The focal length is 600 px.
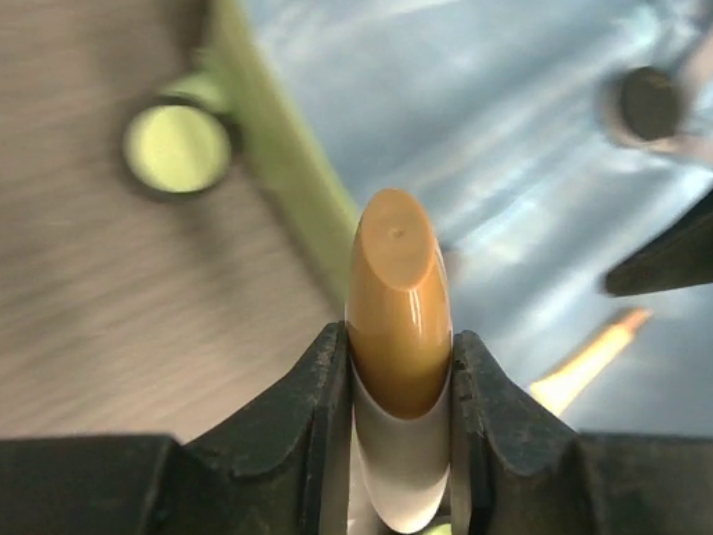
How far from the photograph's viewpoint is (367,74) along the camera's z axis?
40.9 centimetres

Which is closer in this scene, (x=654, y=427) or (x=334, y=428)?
(x=334, y=428)

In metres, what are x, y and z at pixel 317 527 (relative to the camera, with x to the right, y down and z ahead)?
(-0.005, 0.035, 0.081)

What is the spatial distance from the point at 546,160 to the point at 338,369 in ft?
1.29

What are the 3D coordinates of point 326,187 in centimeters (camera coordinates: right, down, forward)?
(-1.3, -3.6, 27.1)

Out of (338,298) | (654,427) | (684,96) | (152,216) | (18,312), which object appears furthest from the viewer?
(684,96)

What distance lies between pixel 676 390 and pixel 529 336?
0.438ft

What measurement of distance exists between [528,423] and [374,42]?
0.37 m

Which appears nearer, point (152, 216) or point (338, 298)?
point (152, 216)

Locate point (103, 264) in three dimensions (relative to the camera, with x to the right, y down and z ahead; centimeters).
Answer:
(-14.1, -0.2, 34.8)

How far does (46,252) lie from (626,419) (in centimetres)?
41.4

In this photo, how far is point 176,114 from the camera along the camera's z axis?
0.32 metres

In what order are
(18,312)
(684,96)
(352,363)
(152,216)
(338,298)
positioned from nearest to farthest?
(352,363) → (18,312) → (152,216) → (338,298) → (684,96)

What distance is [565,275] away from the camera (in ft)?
1.48

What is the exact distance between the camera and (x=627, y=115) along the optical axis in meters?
0.47

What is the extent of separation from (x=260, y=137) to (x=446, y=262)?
170mm

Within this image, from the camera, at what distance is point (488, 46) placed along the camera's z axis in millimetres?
445

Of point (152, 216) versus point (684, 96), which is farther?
point (684, 96)

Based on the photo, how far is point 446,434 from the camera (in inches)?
5.31

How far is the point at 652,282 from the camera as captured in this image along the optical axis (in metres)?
0.26

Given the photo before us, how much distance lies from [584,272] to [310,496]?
421 millimetres

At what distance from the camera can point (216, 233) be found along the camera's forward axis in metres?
0.37

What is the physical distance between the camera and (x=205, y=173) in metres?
0.33
